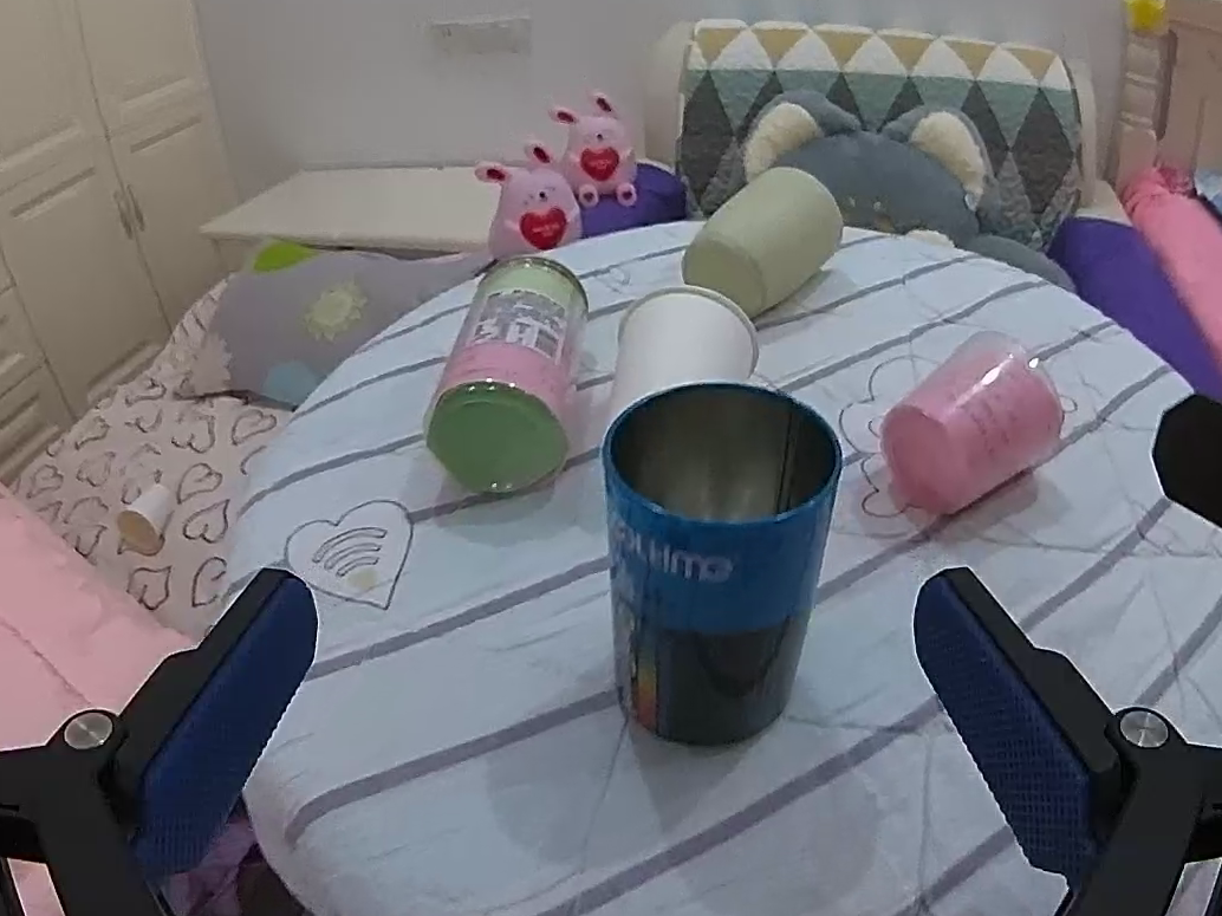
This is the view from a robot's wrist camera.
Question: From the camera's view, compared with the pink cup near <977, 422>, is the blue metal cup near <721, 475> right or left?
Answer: left

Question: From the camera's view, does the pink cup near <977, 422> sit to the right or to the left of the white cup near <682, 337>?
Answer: right

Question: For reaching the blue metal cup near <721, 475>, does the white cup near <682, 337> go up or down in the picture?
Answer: down

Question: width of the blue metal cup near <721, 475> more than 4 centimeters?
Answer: yes

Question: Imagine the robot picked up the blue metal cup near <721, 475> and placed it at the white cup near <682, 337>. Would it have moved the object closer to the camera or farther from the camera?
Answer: farther

